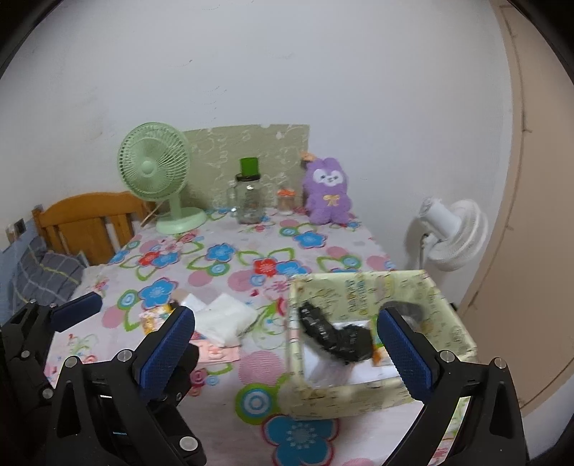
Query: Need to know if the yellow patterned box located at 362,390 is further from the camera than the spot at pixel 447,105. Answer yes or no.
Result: no
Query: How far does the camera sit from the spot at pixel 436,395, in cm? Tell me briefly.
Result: Depth: 4.4 cm.
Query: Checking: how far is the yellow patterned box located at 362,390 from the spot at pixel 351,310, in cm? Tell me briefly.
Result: Estimated: 15.7 cm.
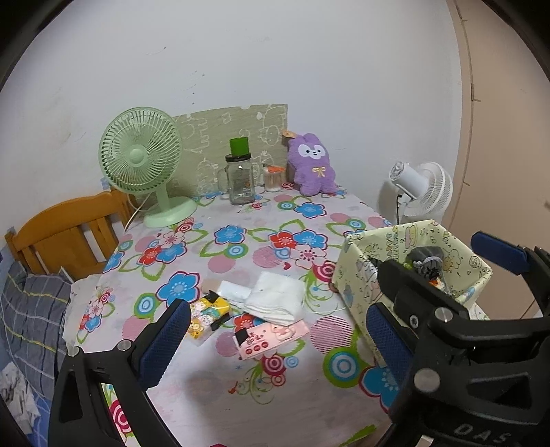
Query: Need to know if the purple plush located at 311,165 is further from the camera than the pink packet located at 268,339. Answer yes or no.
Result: yes
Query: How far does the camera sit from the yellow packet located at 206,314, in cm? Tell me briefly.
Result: Depth: 25.8 cm.
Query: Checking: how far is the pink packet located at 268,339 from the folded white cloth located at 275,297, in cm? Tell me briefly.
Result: Estimated: 5.4 cm.
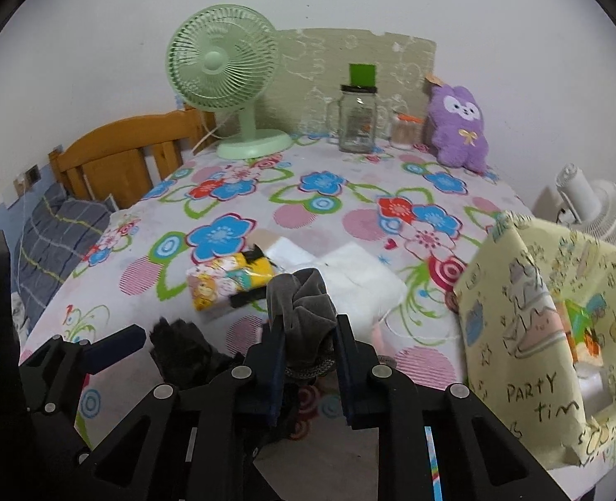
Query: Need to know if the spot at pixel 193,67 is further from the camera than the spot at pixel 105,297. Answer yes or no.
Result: yes
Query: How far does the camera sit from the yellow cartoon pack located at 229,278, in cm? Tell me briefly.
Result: Depth: 20.0 cm.
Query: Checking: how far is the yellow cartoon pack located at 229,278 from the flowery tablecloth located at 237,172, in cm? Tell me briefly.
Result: Estimated: 29.0 cm.
